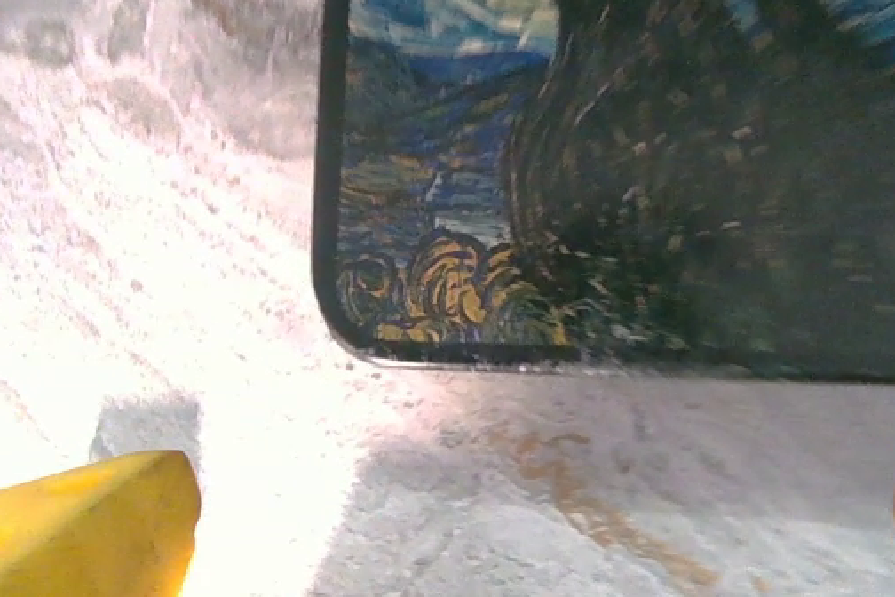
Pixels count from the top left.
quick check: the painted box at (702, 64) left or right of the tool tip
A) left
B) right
B) right

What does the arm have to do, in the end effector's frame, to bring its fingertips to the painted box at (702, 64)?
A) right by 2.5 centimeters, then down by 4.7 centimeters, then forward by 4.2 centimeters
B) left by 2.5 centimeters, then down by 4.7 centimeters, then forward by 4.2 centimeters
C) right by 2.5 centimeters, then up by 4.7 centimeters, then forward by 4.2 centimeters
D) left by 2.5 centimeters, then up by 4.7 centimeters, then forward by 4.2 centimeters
C) right by 2.5 centimeters, then up by 4.7 centimeters, then forward by 4.2 centimeters

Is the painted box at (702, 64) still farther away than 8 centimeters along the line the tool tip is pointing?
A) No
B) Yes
A) No

